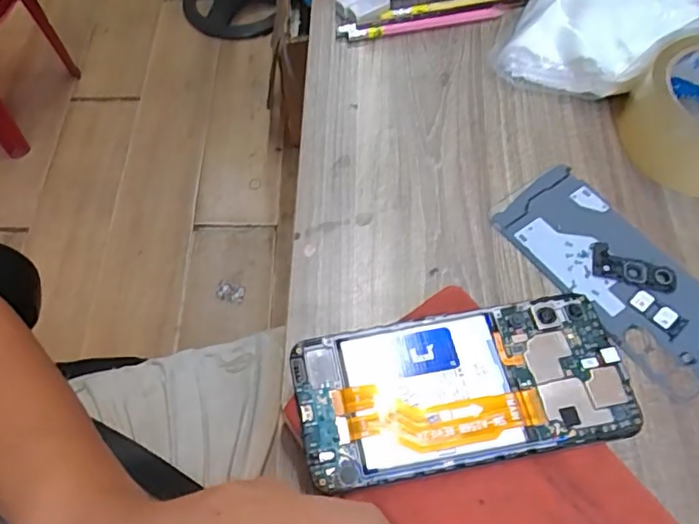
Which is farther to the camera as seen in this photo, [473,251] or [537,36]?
[537,36]

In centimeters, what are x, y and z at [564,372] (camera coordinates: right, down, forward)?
(10.3, 5.3, 27.8)

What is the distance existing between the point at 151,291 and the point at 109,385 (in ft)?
2.090

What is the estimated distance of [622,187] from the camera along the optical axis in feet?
1.259

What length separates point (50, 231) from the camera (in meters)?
1.231

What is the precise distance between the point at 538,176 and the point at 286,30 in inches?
30.79

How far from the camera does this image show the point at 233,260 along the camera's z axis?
116.7 cm

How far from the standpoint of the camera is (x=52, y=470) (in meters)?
0.253

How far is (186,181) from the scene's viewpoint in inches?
48.69

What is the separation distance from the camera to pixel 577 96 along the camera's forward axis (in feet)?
1.374

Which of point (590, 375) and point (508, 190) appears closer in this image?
point (590, 375)

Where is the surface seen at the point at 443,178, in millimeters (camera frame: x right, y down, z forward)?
(63, -57, 386)

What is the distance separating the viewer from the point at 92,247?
46.62 inches

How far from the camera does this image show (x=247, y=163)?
51.35 inches

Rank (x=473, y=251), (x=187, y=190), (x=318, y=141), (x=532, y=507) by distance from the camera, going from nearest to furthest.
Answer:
(x=532, y=507) < (x=473, y=251) < (x=318, y=141) < (x=187, y=190)

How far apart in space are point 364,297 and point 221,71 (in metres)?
1.299

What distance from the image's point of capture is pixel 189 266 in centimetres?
117.6

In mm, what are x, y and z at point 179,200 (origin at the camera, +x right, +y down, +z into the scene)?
(-382, -138, 1221)

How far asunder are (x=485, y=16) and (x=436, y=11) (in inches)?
1.58

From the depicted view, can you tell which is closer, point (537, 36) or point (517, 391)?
point (517, 391)

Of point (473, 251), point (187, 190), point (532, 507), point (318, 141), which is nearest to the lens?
point (532, 507)

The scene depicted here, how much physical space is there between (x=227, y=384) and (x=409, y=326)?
9.58 inches

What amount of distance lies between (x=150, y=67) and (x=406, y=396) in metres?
1.516
